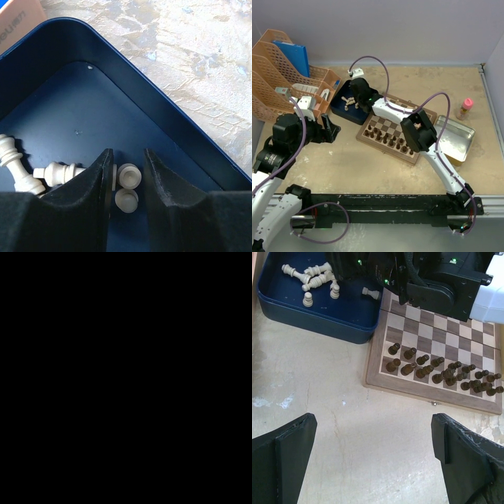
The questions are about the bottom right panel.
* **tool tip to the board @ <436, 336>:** 33.1 cm
